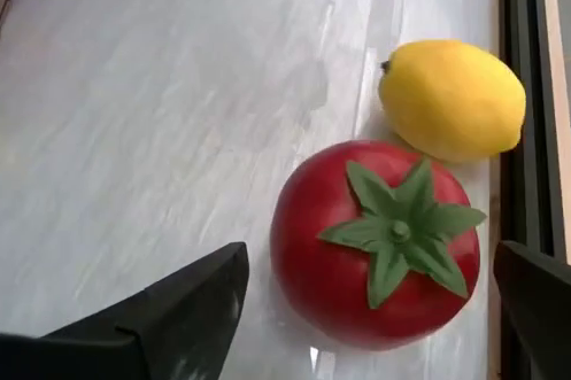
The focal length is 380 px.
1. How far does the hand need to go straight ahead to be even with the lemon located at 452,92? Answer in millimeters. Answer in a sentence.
The forward distance from the fingertips along the gripper's pointing direction to the lemon located at 452,92 is 66 millimeters.
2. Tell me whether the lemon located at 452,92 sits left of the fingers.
no
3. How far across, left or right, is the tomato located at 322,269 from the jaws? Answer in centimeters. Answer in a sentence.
Compared with the fingertips, the tomato located at 322,269 sits off to the side by 1.5 centimeters left.
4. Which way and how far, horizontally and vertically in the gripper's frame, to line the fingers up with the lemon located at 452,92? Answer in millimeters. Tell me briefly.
You'd move 37 millimeters right and 41 millimeters up.
